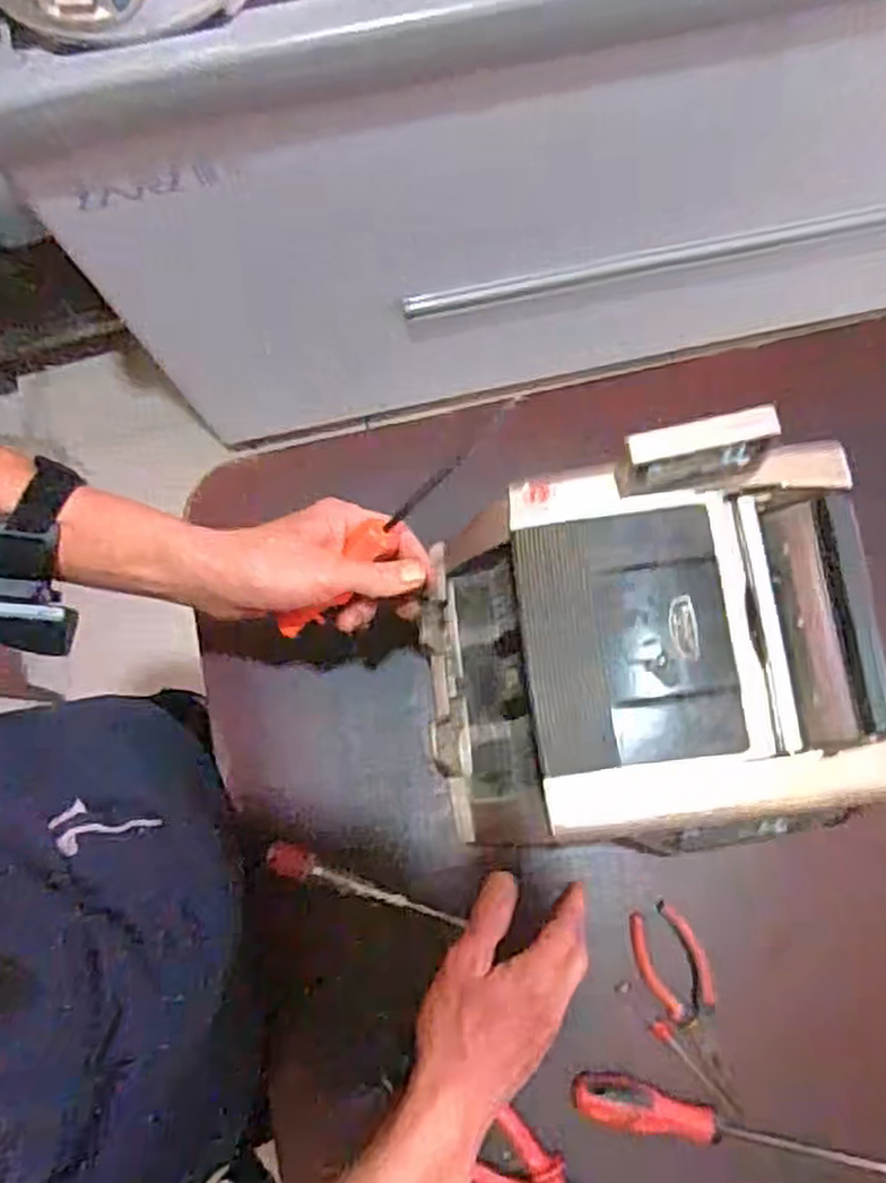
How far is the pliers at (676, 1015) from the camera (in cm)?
62.6
